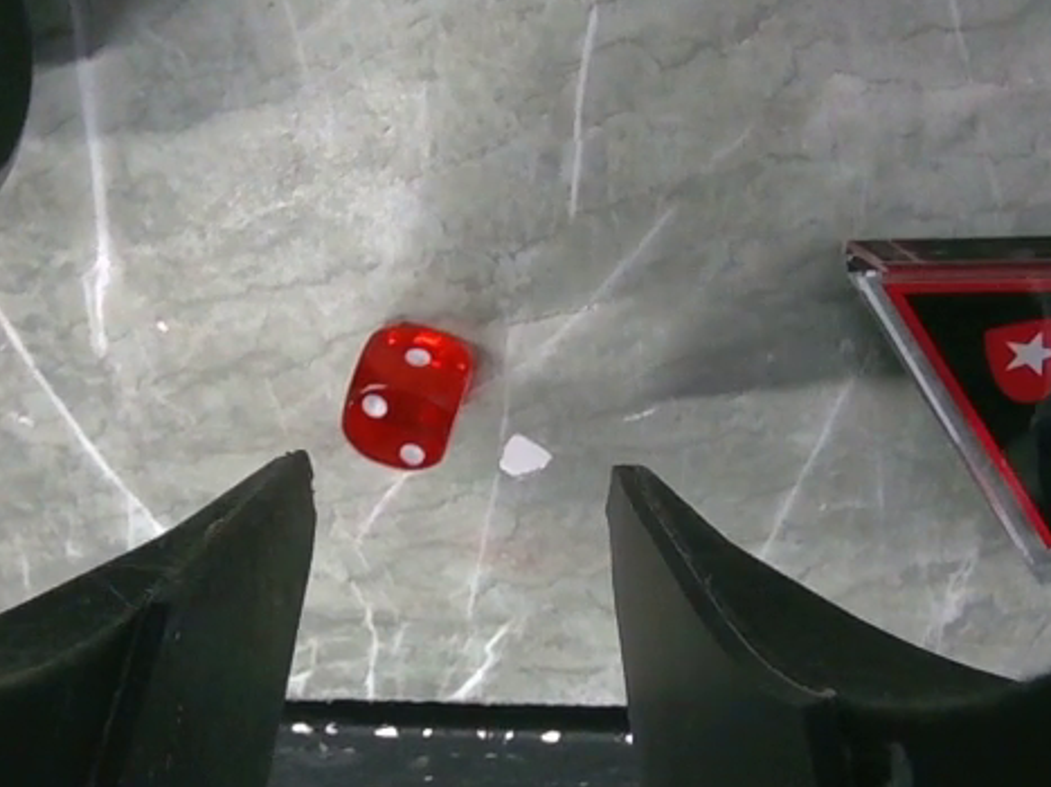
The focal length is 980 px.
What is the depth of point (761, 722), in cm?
6.1
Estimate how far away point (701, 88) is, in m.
0.13
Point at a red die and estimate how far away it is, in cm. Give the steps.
Position in the image: (415, 365)
Edge pixels: (380, 462), (429, 330)
Span in the image = sqrt((429 - 380)^2 + (462 - 330)^2) = 141 px
Actual span ≈ 2.3 cm
Distance from the camera = focal length * actual span / span in the image = 980 * 2.3 / 141 = 16.0 cm
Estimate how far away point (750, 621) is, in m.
0.08
